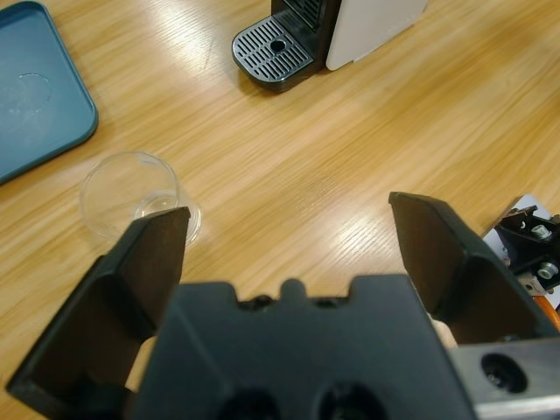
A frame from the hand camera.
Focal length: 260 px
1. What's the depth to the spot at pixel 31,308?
24.5 cm
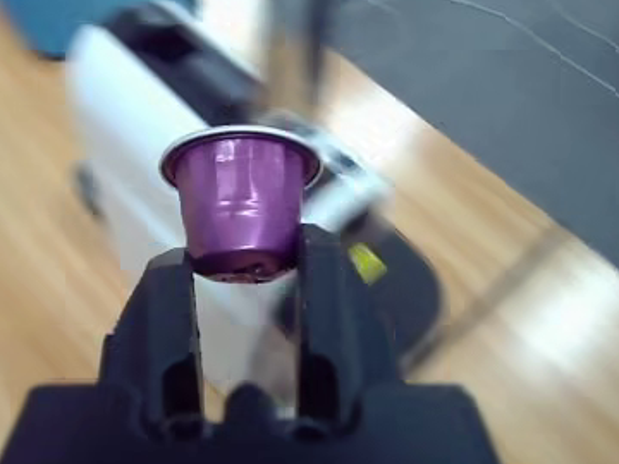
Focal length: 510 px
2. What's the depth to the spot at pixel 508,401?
47.2 cm
